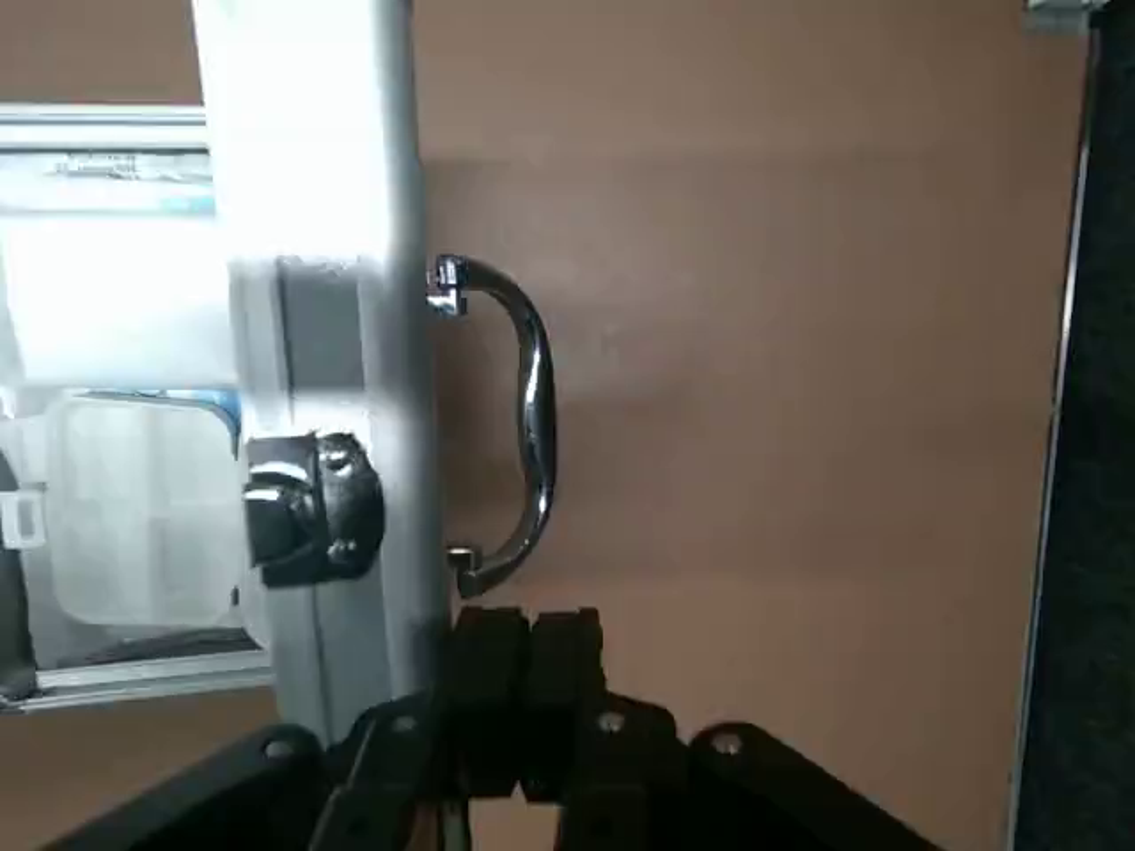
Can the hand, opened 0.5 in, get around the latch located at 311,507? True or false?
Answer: false
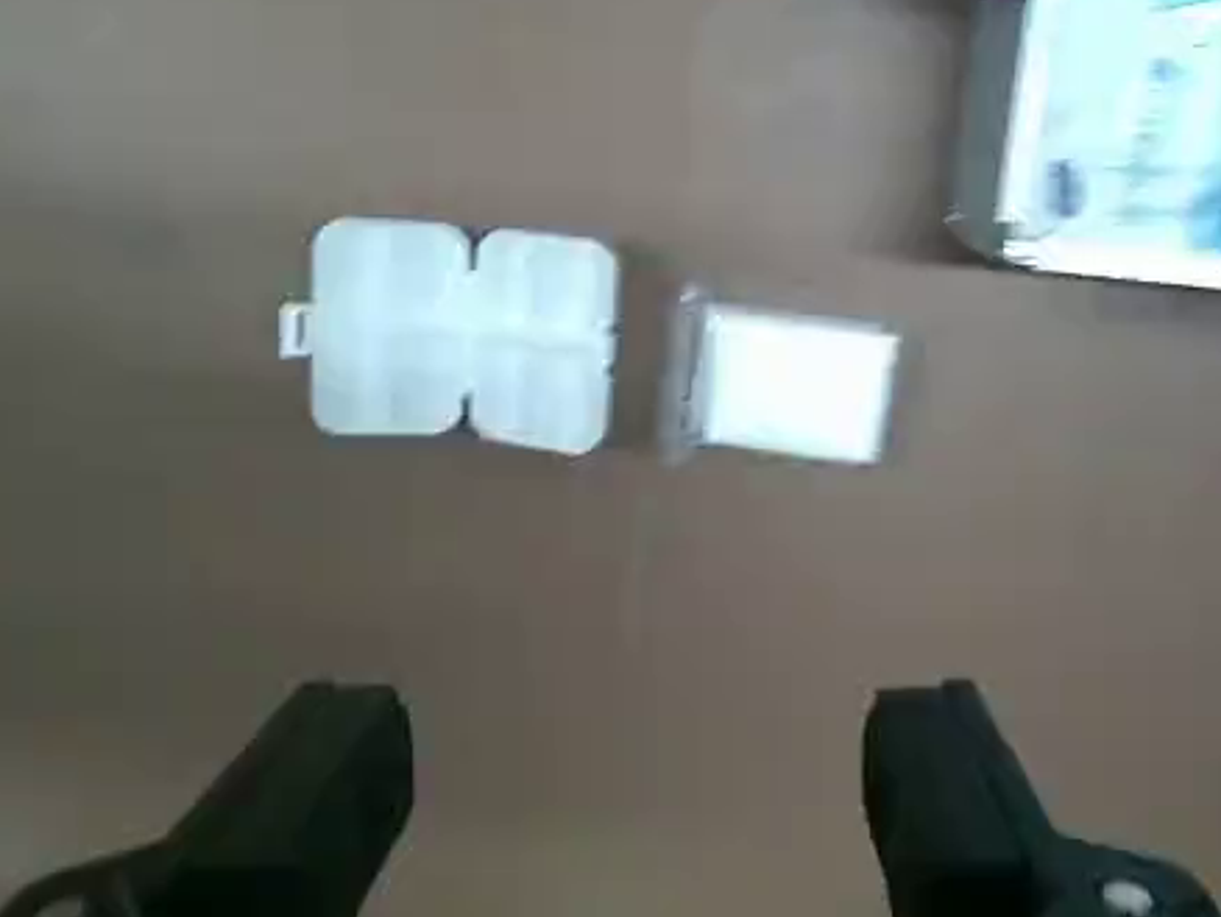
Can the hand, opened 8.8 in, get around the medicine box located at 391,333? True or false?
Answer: true
